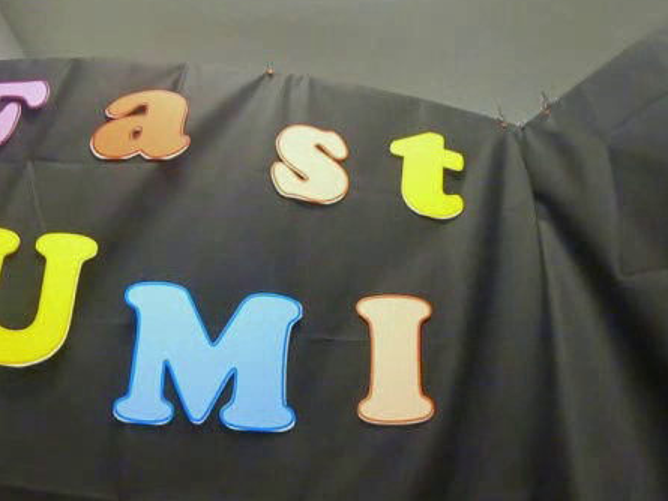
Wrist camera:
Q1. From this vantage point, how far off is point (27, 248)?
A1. 32.9 inches

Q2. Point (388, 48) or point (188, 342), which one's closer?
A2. point (188, 342)

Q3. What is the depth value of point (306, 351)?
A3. 36.7 inches

